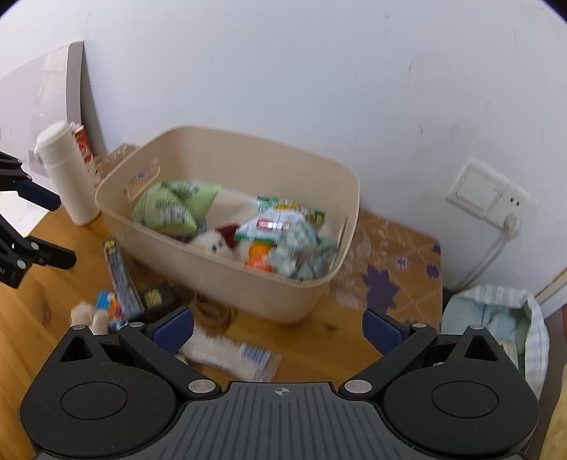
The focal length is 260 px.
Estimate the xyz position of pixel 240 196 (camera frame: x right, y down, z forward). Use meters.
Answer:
(-0.067, -0.086, 0.441)

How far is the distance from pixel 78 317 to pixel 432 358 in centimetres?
36.1

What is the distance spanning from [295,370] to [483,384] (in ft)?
0.858

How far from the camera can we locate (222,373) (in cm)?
27.1

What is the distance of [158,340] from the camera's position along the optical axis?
3.44 inches

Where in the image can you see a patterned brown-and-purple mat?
[390,269]

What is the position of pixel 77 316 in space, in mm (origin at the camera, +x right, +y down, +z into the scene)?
(-259, 88, 254)

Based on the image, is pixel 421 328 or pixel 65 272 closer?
pixel 421 328

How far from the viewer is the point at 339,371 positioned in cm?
27.7

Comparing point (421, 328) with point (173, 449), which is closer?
point (173, 449)

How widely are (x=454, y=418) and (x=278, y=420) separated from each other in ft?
0.126

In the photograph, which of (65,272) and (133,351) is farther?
(65,272)

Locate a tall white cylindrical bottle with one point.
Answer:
(66,173)

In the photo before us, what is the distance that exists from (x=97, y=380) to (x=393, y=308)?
1.191ft

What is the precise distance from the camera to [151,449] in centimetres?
3.4

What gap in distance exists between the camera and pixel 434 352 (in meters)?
0.073

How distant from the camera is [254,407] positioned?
49 mm

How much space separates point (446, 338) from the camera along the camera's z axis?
7.6cm

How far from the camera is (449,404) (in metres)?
0.042
